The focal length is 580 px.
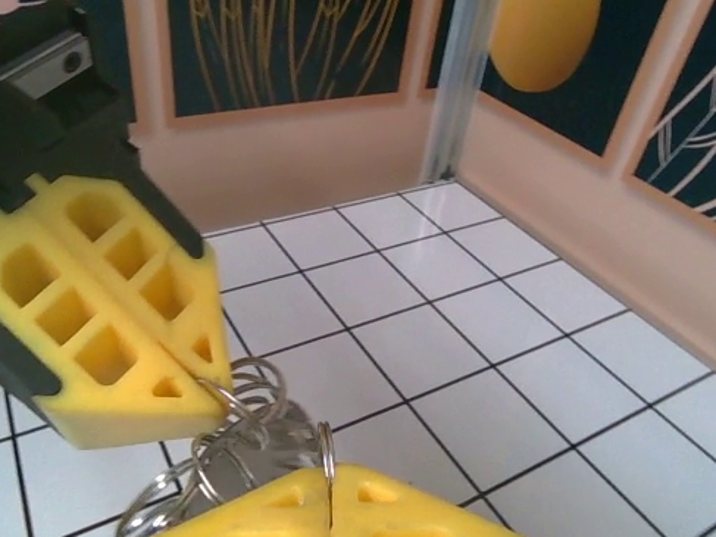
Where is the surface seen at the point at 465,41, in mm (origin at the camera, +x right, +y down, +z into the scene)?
(141, -300, 788)

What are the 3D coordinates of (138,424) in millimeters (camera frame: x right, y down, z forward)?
(-47, 33, 120)

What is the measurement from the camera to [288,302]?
590 millimetres

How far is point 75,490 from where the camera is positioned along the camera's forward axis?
39.5 cm

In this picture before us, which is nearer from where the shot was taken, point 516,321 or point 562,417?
point 562,417

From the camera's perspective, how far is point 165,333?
0.124 metres

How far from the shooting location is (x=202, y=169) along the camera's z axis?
2.301 ft

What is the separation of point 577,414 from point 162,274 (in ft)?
1.548

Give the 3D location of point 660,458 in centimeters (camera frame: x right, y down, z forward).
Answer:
(24.9, 15.7, 49.0)

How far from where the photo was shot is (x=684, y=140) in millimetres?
604

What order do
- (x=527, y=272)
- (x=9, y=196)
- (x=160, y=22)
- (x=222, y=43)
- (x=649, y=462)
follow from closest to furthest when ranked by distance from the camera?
(x=9, y=196), (x=649, y=462), (x=160, y=22), (x=222, y=43), (x=527, y=272)

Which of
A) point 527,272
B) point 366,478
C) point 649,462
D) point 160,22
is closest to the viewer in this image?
point 366,478

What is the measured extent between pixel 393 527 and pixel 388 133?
795 millimetres

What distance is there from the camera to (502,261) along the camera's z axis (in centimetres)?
69.5

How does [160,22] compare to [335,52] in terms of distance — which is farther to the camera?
[335,52]

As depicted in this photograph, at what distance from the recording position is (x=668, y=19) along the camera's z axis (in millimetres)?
591

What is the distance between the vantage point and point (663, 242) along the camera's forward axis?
646 millimetres

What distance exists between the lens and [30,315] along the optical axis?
111 mm

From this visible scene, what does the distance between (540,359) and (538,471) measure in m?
0.131

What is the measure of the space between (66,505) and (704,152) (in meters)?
0.642

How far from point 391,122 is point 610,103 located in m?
0.284

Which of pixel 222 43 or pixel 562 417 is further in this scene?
pixel 222 43

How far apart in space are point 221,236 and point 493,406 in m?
0.357
